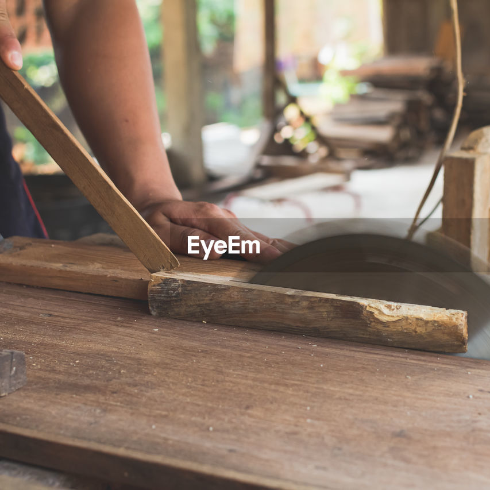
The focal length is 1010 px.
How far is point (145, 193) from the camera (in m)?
1.29
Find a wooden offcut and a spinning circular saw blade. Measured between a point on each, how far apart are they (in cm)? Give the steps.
Wooden offcut: pixel (307, 312), depth ≈ 103.8 cm
Spinning circular saw blade: pixel (411, 287), depth ≈ 104.4 cm
Offset across the image ≈ 11.1 cm
Depth offset = 104.4 − 103.8 = 0.6 cm
Total distance = √(offset across the image² + depth offset²) = √(11.1² + 0.6²) = 11.1 cm
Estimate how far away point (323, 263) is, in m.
1.07
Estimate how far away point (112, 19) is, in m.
1.34
